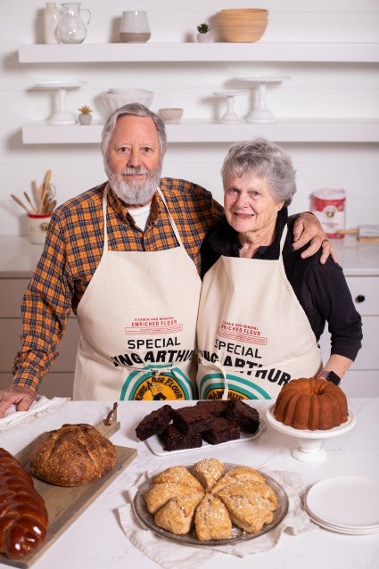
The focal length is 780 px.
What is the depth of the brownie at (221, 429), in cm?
169.1
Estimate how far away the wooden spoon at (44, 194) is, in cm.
370.1
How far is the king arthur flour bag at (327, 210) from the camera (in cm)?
375.9
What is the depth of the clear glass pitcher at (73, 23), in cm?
347.1
